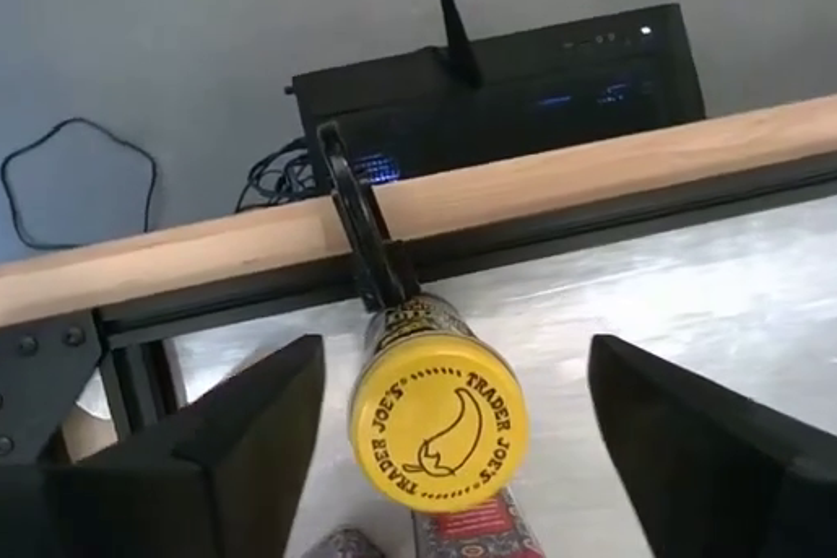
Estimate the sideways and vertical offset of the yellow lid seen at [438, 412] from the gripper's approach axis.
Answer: 0.4 centimeters to the left, then 2.5 centimeters down
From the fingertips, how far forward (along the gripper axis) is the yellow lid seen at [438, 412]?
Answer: Around 1.7 centimeters
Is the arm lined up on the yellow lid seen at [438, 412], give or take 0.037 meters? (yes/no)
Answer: Yes
